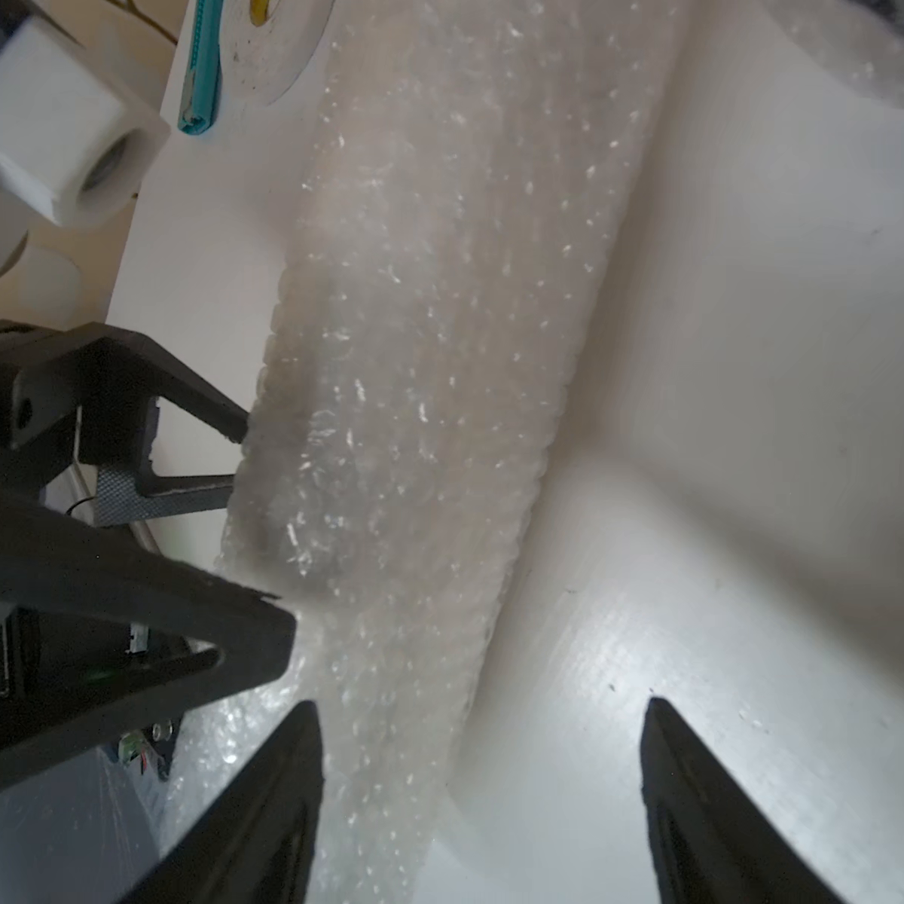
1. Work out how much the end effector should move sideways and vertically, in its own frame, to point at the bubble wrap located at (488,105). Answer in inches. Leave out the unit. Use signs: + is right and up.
(0.1, 4.0)
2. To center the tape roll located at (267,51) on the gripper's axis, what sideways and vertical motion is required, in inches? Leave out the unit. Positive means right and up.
(-5.0, 6.0)
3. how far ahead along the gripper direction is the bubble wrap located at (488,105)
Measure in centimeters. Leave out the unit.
7.5
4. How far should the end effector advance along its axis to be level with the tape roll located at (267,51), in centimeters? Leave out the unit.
31.8
